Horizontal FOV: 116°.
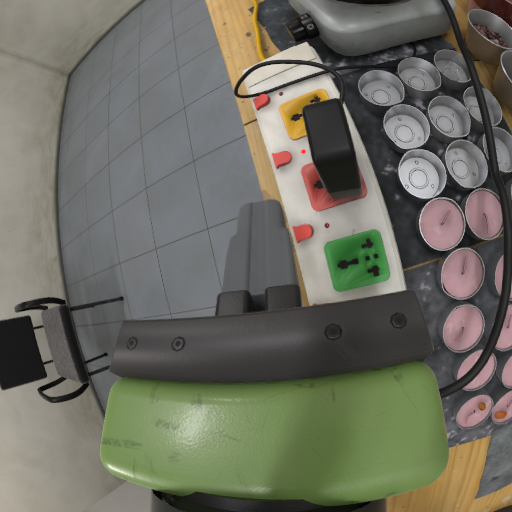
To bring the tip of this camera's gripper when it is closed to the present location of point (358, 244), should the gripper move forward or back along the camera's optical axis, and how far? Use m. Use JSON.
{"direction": "forward", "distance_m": 0.028}

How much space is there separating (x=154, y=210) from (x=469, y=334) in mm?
1375

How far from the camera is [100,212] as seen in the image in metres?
1.505

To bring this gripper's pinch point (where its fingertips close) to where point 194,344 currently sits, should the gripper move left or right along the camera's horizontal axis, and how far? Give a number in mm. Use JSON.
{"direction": "left", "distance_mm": 23}

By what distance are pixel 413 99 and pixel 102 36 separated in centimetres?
327.2

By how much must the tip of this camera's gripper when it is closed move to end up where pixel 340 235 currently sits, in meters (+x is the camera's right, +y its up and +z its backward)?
(0.052, 0.000, -0.036)

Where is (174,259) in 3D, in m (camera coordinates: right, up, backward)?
(-0.410, -0.018, -1.225)

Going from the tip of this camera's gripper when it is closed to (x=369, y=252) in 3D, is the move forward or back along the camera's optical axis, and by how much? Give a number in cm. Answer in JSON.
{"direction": "forward", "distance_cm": 2.5}

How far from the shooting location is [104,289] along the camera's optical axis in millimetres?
1513

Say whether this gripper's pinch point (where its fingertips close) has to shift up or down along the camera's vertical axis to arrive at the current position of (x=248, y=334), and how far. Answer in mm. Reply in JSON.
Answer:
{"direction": "down", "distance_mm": 35}

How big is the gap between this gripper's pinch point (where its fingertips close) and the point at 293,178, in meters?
0.068

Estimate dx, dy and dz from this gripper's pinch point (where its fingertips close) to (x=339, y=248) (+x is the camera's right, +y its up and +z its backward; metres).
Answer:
(0.051, -0.009, -0.034)

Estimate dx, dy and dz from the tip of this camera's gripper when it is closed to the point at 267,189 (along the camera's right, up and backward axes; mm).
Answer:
(4, 45, -87)

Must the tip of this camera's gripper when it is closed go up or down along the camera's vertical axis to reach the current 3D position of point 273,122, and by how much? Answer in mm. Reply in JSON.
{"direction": "up", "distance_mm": 93}

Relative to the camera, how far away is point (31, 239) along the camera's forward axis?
1544 mm

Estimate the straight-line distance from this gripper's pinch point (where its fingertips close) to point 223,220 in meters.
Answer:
0.992

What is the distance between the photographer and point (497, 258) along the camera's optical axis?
5.13 inches

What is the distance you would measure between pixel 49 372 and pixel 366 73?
2.423 metres

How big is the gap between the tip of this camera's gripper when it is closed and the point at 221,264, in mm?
997

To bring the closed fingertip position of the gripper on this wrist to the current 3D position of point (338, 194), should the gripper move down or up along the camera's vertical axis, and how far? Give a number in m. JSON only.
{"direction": "up", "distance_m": 0.025}
